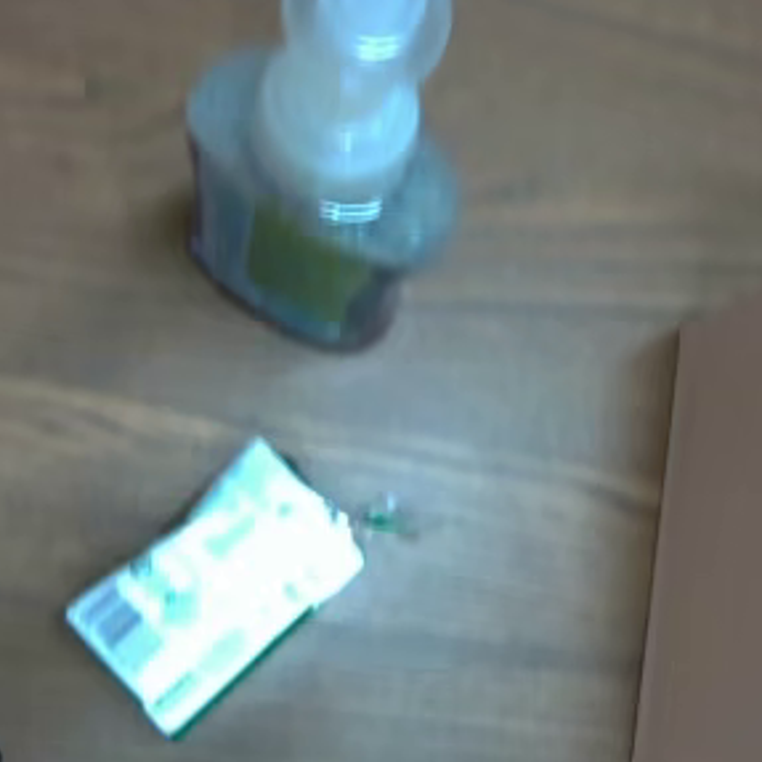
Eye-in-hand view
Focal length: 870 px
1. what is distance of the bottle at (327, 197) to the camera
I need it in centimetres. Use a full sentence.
The camera sees the bottle at (327, 197) at a depth of 22.9 centimetres.
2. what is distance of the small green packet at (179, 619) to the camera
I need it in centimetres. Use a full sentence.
The camera sees the small green packet at (179, 619) at a depth of 27.7 centimetres.
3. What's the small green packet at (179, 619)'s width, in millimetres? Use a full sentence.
A grasp on the small green packet at (179, 619) requires a jaw opening of about 49 millimetres.
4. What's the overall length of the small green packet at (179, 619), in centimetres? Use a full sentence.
The longest measurement of the small green packet at (179, 619) is around 8.6 centimetres.
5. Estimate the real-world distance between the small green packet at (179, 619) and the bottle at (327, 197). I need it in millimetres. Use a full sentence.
Measured in 3D, the distance from the small green packet at (179, 619) to the bottle at (327, 197) is 141 millimetres.
